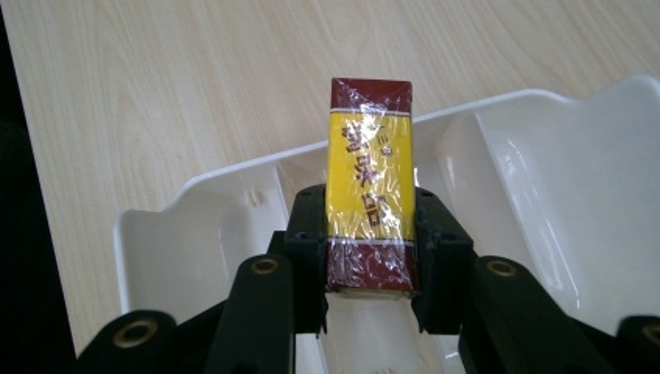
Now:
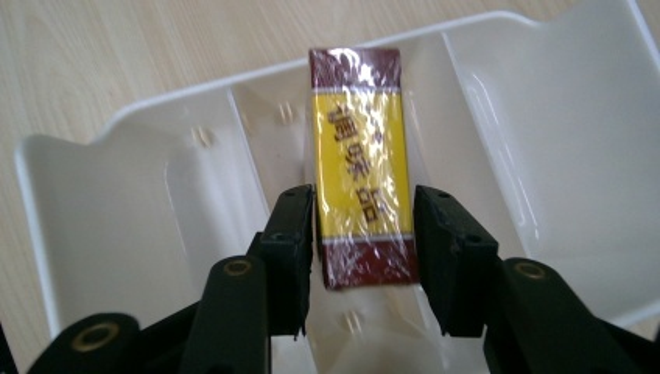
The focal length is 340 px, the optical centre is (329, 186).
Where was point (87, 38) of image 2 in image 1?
[164, 110]
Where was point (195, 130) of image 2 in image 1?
[248, 191]
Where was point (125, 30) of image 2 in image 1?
[194, 103]
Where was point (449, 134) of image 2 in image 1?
[484, 199]
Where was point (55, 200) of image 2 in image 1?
[137, 263]
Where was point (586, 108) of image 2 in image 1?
[623, 183]
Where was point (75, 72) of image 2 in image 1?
[152, 138]
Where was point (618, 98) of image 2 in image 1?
[656, 178]
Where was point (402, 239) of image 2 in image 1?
moved
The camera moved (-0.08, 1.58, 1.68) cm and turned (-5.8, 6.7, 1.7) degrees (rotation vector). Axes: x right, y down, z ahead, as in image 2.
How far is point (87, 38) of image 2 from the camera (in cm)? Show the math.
Match in image 1: (164, 110)
Lens distortion: small
Without the rotation = (164, 110) rotated by (5.8, -6.7, -1.7) degrees = (103, 72)
Disparity in y = 72 - 38 = 34 px
Pixels from centre = 72 - 186 = -114 px
Depth = (focal length · move down - pixels from centre · move ahead) / disparity = (340 · 1.58 - (-114) · 1.68) / 34 = (537.2 - (-191.52)) / 34 = 728.72 / 34 = 21.4 cm
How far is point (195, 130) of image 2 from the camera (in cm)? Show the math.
Match in image 1: (248, 191)
Lens distortion: small
Without the rotation = (248, 191) rotated by (5.8, -6.7, -1.7) degrees = (204, 159)
Disparity in y = 159 - 130 = 29 px
Pixels from centre = 159 - 186 = -27 px
Depth = (focal length · move down - pixels from centre · move ahead) / disparity = (340 · 1.58 - (-27) · 1.68) / 29 = (537.2 - (-45.36)) / 29 = 582.56 / 29 = 20.1 cm
